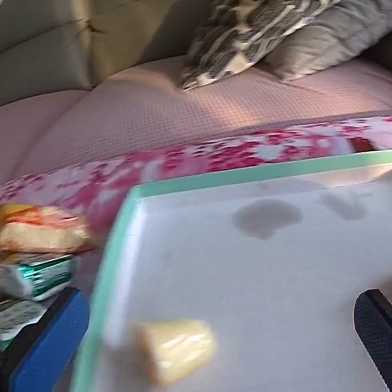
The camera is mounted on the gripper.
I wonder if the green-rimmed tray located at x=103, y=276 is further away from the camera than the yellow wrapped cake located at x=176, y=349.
Yes

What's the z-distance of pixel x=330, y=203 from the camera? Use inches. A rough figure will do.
Pixel x=330, y=203 sits about 10 in away.

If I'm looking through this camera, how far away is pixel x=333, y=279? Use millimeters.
It's 195 mm away.

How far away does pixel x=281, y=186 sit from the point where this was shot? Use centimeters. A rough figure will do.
That's 27 cm.

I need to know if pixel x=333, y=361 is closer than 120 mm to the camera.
No

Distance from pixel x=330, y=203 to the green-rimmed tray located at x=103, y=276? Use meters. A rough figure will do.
Close to 0.19 m.

